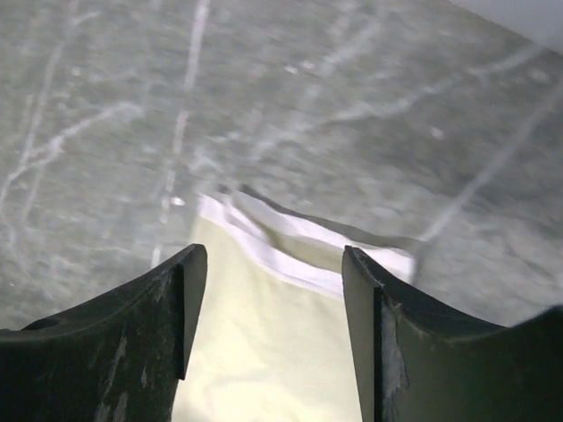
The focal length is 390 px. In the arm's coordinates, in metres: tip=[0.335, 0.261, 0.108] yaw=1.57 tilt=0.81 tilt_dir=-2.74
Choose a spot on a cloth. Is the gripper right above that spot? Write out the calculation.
Cloth: pixel (270, 367)
Where the gripper would land: (341, 214)
Offset right in the picture ~ -0.049 m
Offset up in the picture ~ -0.113 m
Picture right, in the arm's axes = (cos(yaw), sin(yaw)) = (cos(1.57), sin(1.57)) = (0.001, 1.000)
Picture up, in the arm's axes = (-sin(yaw), cos(yaw)) = (-1.000, 0.001)
Move = offset right * picture right + offset up * picture up = -0.049 * (0.001, 1.000) + (-0.113) * (-1.000, 0.001) = (0.113, -0.049) m
Target = tip + move = (0.335, 0.261) + (0.113, -0.049) = (0.448, 0.212) m
Distance to move = sqrt(0.113**2 + (-0.049)**2) = 0.123 m
Lined up (within 0.02 m)? 0.123 >= 0.02, so no
